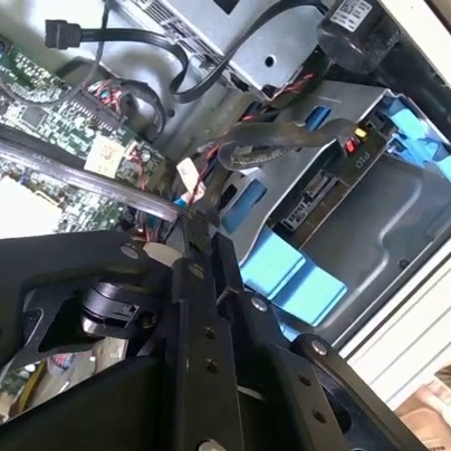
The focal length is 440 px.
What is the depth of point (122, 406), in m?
0.07
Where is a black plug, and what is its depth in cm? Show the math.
Position in the image: (64, 36)
Edge pixels: (45, 35), (80, 35)
Span in the image = 80 - 45 = 35 px
Physical span ~ 1.9 cm
Distance from the camera = focal length * physical span / span in the image = 440 * 1.9 / 35 = 23.9 cm
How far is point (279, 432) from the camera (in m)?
0.08
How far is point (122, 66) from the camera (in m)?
0.28
